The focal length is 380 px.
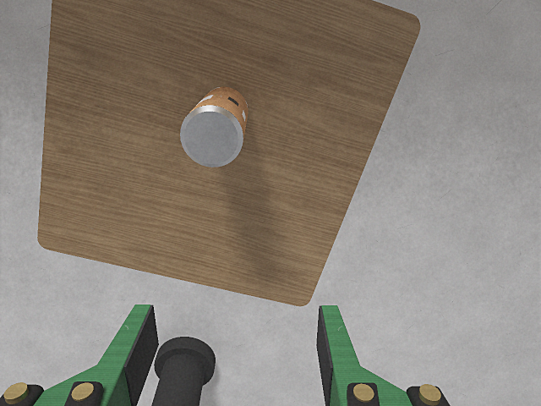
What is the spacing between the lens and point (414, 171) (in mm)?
478

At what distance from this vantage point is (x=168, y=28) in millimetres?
407

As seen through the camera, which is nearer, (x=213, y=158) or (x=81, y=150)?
(x=213, y=158)

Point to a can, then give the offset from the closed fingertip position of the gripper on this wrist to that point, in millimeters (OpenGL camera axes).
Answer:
[215, 128], offset (-34, 101, -194)

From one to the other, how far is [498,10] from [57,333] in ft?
2.307

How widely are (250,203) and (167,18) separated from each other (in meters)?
0.229

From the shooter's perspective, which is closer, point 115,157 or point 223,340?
point 115,157

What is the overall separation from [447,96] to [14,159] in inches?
20.33

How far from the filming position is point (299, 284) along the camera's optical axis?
1.775 ft

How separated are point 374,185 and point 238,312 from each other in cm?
26.4

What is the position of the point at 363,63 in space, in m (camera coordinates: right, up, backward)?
(0.103, 0.155, -0.425)

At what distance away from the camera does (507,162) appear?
476 millimetres

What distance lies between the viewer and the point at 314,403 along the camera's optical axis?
0.636m

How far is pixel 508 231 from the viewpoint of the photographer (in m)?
0.515

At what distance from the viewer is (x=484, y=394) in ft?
2.090

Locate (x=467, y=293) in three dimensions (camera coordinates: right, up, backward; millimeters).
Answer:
(284, -130, -554)

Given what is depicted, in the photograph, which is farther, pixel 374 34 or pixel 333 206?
pixel 333 206

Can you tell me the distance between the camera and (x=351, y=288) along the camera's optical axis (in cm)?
54.6
